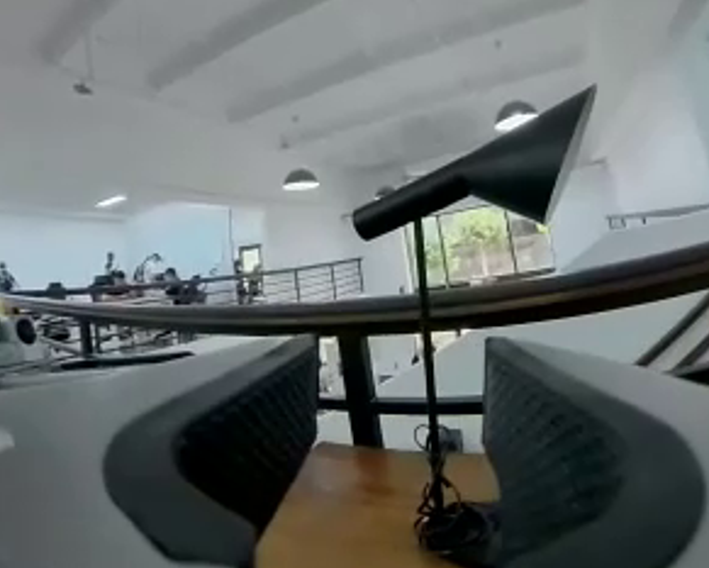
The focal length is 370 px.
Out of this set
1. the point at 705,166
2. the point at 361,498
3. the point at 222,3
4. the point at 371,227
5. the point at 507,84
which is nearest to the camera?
the point at 371,227

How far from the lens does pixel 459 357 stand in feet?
6.59

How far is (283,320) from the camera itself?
90.9cm

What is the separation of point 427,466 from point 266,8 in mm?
4154

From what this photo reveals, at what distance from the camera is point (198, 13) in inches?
119.43

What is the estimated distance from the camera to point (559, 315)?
0.63 m

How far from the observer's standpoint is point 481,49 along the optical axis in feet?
12.96

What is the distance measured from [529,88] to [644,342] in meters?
4.66

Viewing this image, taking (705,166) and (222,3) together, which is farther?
(222,3)

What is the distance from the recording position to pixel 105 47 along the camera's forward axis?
10.822 feet

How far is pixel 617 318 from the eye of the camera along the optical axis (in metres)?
1.78

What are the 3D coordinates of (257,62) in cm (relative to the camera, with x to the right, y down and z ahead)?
(-133.3, -273.1, 406.2)

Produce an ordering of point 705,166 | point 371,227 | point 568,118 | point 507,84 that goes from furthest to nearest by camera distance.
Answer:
point 507,84 > point 705,166 > point 371,227 > point 568,118

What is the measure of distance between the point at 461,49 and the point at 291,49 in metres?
2.24

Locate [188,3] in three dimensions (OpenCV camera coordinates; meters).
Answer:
(-1.794, -2.659, 2.849)

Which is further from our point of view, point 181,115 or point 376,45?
point 181,115

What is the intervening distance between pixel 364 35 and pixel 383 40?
0.29 meters

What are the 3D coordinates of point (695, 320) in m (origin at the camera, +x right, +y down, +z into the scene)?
(1.795, 0.338, 1.580)

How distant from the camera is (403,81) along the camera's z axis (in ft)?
15.31

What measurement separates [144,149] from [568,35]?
251.45 inches

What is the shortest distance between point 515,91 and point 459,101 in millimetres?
929

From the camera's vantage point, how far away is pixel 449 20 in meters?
3.52

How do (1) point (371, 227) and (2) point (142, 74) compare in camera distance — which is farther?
(2) point (142, 74)
